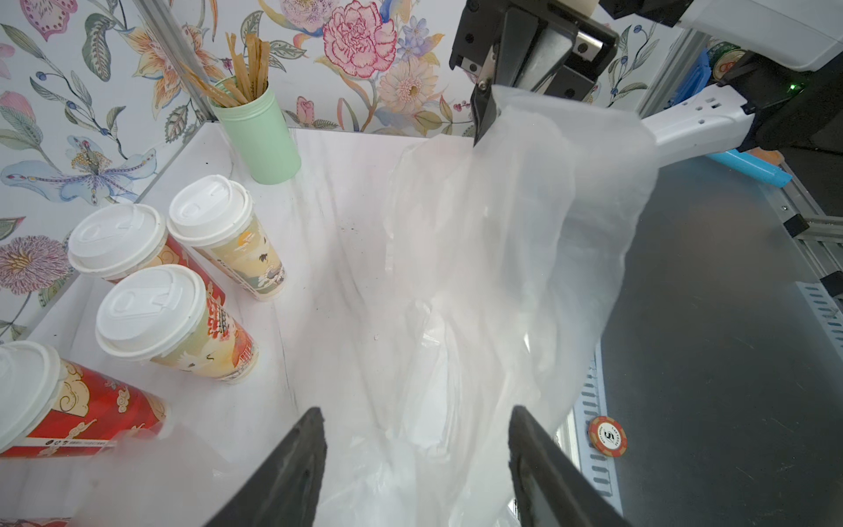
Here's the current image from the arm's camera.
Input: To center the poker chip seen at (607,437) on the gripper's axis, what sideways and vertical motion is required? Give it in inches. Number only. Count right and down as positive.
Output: (9.1, 10.1)
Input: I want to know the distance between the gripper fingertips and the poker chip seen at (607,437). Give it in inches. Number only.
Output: 15.0
